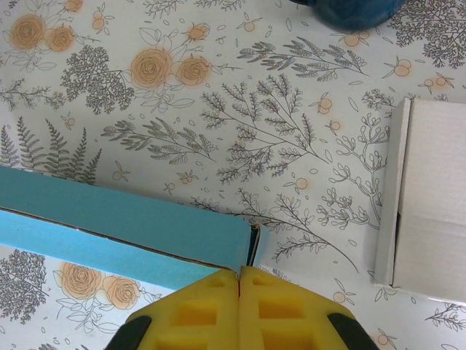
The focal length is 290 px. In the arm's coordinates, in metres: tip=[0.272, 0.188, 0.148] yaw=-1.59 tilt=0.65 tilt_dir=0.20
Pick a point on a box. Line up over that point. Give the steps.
Box: pixel (421, 246)
Spot straight below the gripper: (263, 251)
Gap right in the picture ≈ 0.103 m
Gap up in the picture ≈ 0.005 m
Picture right, in the arm's axes = (cos(yaw), sin(yaw)) = (cos(-1.59), sin(-1.59)) = (-0.019, -1.000)
Picture up, in the arm's axes = (-sin(yaw), cos(yaw)) = (1.000, -0.019)
Move = gap right × picture right + gap up × picture up = 0.103 × (-0.019, -1.000) + 0.005 × (1.000, -0.019) = (0.003, -0.103) m
New position = tip + move = (0.272, 0.188) + (0.003, -0.103) = (0.275, 0.085) m
Distance to move = √(0.003² + (-0.103)²) = 0.103 m
Lined up to begin with (within 0.02 m)? 0.103 ≥ 0.02, so no
